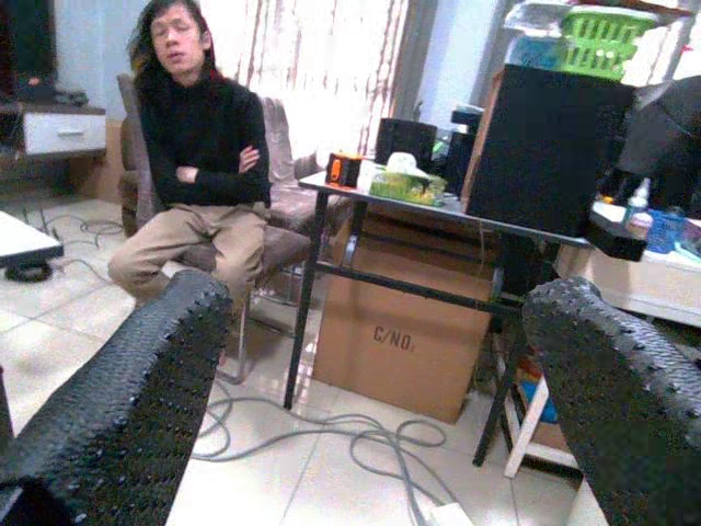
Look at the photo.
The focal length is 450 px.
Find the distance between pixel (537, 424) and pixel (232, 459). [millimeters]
814 mm.
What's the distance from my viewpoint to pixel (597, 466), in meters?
0.080 m.
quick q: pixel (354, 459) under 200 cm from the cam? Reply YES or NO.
YES.
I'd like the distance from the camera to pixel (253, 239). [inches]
51.1 in.
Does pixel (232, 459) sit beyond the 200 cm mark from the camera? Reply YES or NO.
NO.
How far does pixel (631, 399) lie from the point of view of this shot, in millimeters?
68 mm.
